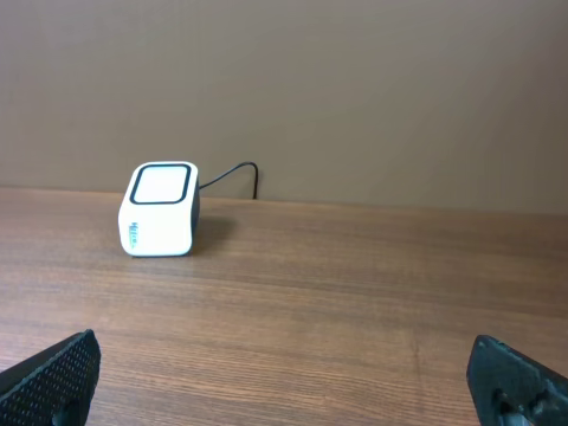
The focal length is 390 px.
Prompt: Determine the distance from the surface at column 46, row 212 to the surface at column 399, row 286.
Response: approximately 54 cm

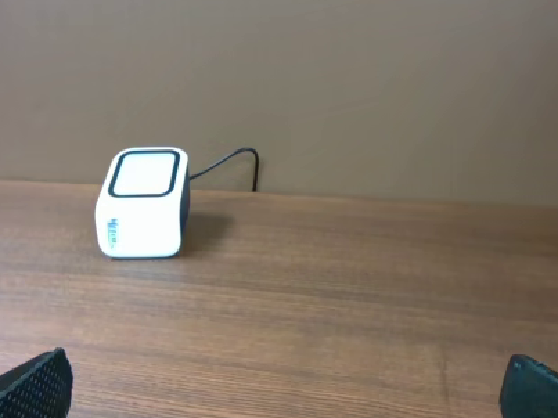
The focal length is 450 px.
Prompt: Determine the distance from the surface at column 387, row 83 to the surface at column 122, row 78.
Response: approximately 35 cm

